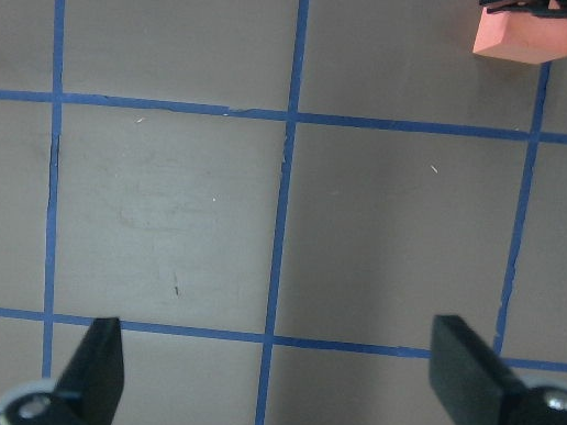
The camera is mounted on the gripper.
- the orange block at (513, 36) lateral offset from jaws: Right by 0.216 meters
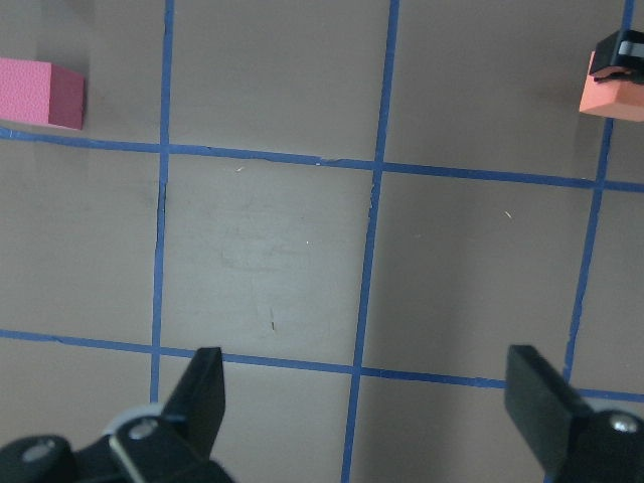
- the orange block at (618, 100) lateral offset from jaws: Right by 0.232 meters
